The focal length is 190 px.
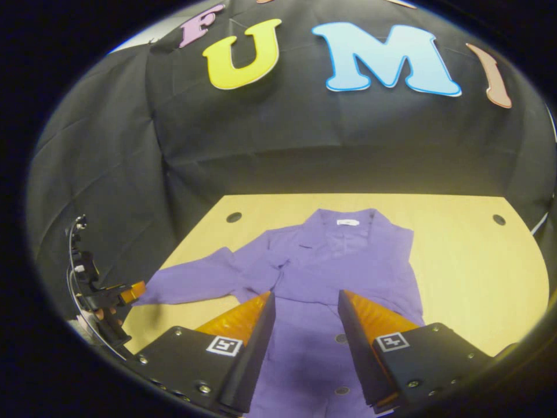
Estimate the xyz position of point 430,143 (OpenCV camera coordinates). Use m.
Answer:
(0.411, -0.214, 0.359)

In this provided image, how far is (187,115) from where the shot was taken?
1.920ft

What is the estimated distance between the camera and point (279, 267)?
0.384 meters

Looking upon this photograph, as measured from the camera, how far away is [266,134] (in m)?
0.549

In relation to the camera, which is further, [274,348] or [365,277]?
[365,277]

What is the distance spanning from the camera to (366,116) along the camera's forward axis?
0.397 meters

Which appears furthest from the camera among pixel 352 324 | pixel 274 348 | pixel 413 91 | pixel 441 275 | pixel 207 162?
pixel 207 162

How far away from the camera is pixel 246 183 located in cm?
69.7

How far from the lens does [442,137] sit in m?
0.329

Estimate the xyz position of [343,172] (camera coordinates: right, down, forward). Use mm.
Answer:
(197, -129, 535)

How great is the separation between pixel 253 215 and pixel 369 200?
0.371m

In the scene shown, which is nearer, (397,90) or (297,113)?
(397,90)

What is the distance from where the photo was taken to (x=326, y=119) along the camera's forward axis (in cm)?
45.0

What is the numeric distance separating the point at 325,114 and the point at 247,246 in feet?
1.489

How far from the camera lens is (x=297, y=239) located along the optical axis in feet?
1.491

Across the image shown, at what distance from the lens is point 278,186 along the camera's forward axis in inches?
26.08

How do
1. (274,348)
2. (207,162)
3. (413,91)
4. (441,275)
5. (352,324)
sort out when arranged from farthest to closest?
1. (207,162)
2. (413,91)
3. (441,275)
4. (274,348)
5. (352,324)

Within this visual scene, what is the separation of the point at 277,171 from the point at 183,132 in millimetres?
456

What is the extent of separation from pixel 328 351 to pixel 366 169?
52.2cm

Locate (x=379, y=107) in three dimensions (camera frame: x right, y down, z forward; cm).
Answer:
(24.9, -30.3, 36.5)

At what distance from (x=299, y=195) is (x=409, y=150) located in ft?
1.294

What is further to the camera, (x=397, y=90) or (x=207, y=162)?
(x=207, y=162)

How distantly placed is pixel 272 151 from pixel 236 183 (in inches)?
8.62
